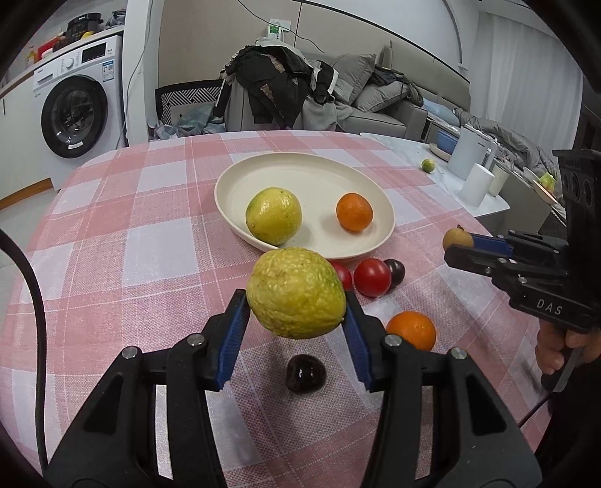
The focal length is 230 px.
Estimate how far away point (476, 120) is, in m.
1.59
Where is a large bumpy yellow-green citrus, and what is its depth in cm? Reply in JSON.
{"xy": [295, 294], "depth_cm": 9.2}
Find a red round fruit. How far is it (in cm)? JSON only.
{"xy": [372, 273], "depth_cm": 17.0}
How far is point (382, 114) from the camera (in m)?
1.44
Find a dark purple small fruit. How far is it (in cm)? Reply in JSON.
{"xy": [305, 371], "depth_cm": 11.4}
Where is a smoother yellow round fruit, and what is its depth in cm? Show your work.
Pixel: (274, 214)
Opposite edges: (254, 236), (294, 195)
Span in the image = √((294 − 254)² + (236 − 195)²) = 57 px
True span ≈ 4.8 cm
Depth = focal length × true span / span in the image = 230 × 4.8 / 57 = 19.4 cm
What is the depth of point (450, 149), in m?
0.86
